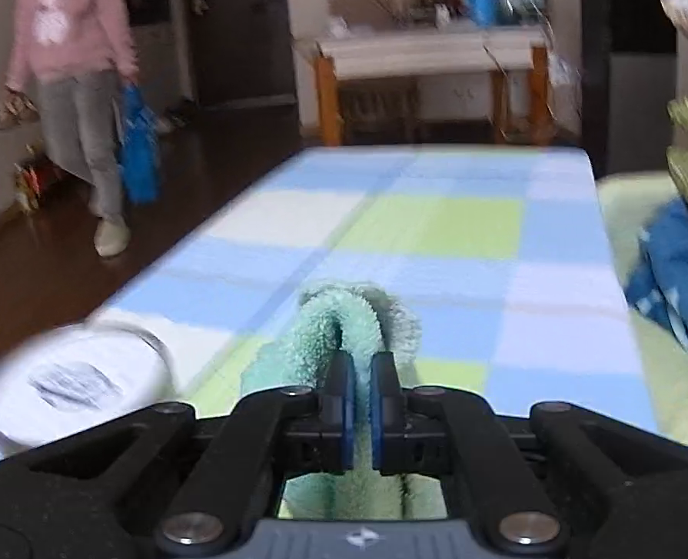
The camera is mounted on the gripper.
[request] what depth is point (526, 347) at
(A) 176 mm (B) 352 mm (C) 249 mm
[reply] (B) 352 mm
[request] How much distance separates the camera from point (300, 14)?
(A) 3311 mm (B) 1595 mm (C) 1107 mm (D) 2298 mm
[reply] (A) 3311 mm
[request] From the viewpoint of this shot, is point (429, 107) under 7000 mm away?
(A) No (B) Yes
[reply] (B) Yes
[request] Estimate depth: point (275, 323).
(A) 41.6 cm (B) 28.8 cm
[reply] (A) 41.6 cm
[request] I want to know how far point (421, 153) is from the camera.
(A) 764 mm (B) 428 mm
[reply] (A) 764 mm
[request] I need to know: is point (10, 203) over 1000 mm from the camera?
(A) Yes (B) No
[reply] (A) Yes
